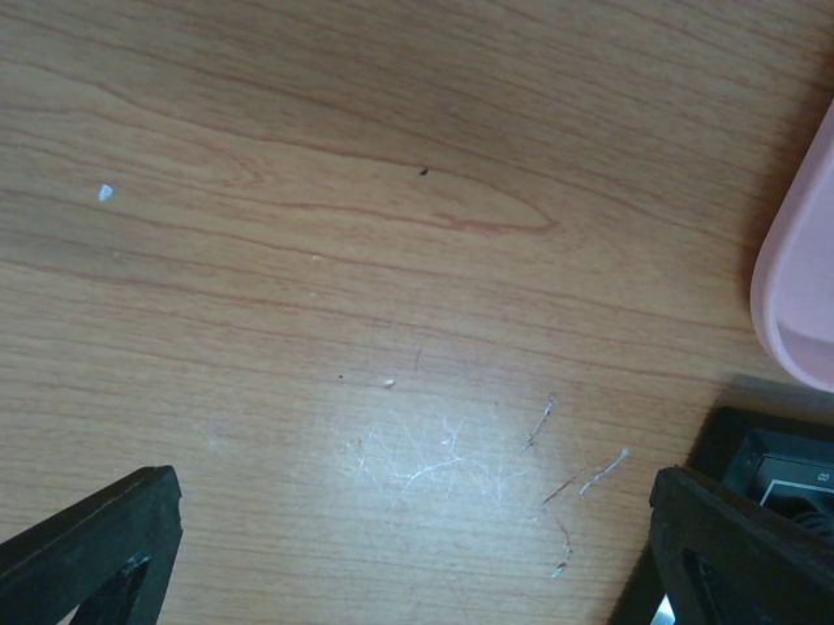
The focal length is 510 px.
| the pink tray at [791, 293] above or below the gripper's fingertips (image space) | Above. |
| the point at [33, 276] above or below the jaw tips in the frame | Above. |
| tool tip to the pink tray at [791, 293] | 5.0 in. |
